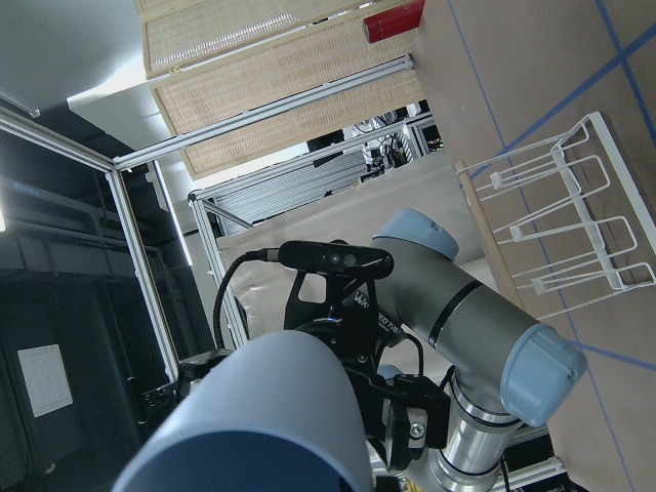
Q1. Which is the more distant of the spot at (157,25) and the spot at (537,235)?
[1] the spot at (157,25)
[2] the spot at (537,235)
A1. 1

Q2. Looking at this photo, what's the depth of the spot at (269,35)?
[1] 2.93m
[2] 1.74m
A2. 2

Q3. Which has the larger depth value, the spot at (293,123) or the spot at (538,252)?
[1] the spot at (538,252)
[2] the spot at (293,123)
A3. 2

